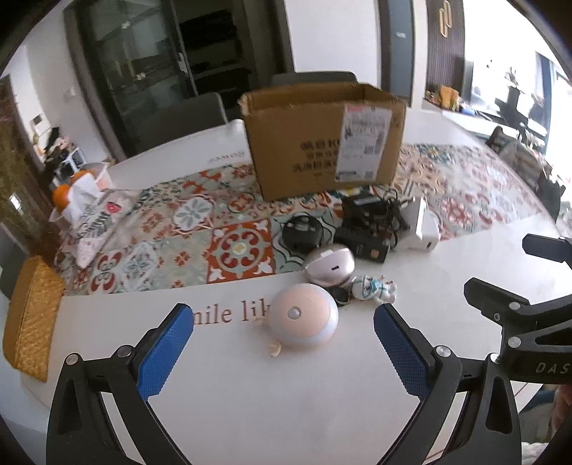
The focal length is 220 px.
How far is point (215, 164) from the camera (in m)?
0.472
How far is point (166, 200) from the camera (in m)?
0.413
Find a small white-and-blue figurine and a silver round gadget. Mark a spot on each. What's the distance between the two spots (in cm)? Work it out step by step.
Small white-and-blue figurine: at (374, 288), depth ~ 21.6 cm
Silver round gadget: at (330, 265), depth ~ 23.6 cm
Offset across the image ~ 5.1 cm
Depth offset = 23.6 - 21.6 = 2.0 cm
Distance = sqrt(offset across the image**2 + depth offset**2) = sqrt(5.1**2 + 2.0**2) = 5.5 cm
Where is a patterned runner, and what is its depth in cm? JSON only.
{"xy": [172, 236], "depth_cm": 34.1}
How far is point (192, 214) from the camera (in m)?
0.368
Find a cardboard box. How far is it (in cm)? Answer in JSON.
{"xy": [324, 140], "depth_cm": 27.4}
